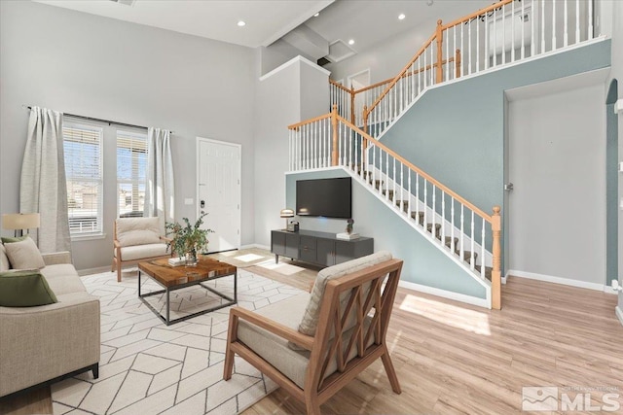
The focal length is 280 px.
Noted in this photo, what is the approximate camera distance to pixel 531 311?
9.85 feet

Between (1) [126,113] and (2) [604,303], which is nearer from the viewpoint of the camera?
(2) [604,303]

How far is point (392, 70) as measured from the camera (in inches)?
273

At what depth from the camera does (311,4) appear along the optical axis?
16.5ft

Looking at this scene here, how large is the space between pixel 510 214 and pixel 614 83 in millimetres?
2015

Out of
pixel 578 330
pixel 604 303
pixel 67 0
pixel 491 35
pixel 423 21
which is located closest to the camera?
pixel 578 330

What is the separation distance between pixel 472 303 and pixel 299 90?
16.5 feet

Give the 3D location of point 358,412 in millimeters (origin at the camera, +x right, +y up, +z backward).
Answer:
(275, -1195, -1603)

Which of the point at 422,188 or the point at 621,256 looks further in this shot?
the point at 422,188

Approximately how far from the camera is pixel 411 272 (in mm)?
3781

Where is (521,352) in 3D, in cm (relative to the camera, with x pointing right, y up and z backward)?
(169, -117, -221)

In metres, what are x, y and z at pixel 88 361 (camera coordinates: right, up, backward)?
(-1.48, -1.02, -1.83)

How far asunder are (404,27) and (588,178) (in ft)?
16.5

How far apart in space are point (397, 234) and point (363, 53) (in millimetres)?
5753

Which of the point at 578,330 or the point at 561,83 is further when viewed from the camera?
the point at 561,83

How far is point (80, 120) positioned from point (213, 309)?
3983 mm

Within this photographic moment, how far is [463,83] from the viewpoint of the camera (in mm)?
4176

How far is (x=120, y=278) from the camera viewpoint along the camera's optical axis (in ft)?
13.3

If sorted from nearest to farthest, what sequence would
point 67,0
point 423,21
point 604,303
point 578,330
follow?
point 578,330
point 604,303
point 67,0
point 423,21

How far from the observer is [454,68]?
479 cm

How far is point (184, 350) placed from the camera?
88.6 inches

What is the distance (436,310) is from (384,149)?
7.78ft

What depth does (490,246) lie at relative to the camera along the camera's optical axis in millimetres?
3973
